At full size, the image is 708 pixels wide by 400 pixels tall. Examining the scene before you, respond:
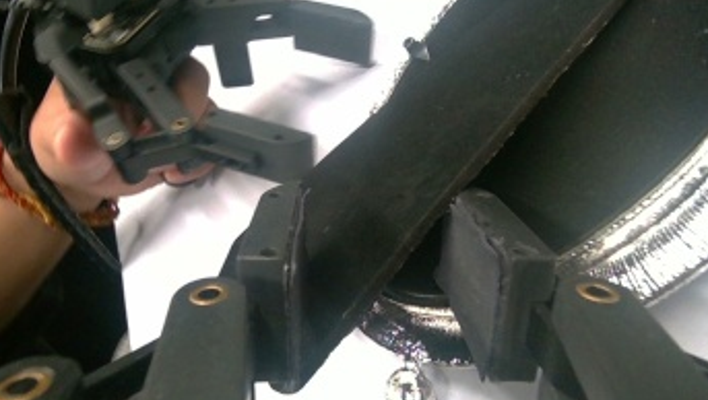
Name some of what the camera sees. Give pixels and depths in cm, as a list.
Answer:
- small silver ornament [411, 390]: 11.9 cm

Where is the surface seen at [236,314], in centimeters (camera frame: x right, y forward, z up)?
(-1.6, 6.2, -1.6)

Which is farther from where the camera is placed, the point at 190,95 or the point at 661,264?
the point at 190,95

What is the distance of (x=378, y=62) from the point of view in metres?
0.213

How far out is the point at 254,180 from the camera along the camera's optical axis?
0.232 metres

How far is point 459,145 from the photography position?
9.3 cm

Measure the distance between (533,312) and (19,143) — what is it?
0.254 m

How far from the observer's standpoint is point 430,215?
8.6 centimetres

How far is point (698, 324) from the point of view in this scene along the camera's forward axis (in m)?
0.089

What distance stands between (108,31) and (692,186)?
0.198m

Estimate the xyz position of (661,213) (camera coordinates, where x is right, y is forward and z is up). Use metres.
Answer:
(0.051, 0.076, -0.002)

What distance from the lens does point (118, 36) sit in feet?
0.575

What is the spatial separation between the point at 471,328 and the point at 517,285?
1.5 cm

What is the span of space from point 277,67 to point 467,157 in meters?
0.225

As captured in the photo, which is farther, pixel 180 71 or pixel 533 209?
pixel 180 71

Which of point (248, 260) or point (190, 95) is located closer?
point (248, 260)

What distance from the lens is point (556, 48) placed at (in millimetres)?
97

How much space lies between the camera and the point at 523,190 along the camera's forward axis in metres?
0.100
